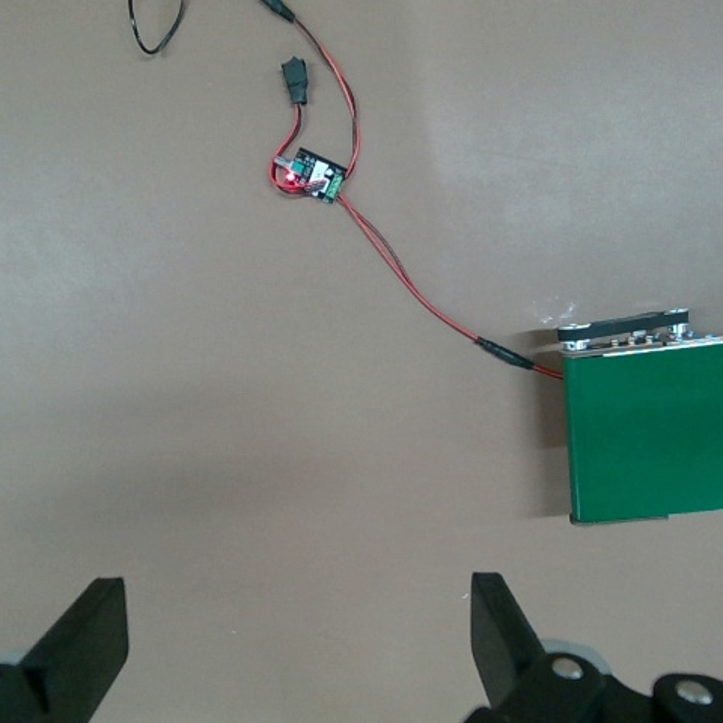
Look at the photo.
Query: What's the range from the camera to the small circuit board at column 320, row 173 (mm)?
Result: Approx. 536 millimeters.
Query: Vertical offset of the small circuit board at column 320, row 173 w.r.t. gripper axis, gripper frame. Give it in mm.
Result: Up 207 millimeters.
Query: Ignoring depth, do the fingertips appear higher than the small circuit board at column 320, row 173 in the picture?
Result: No.
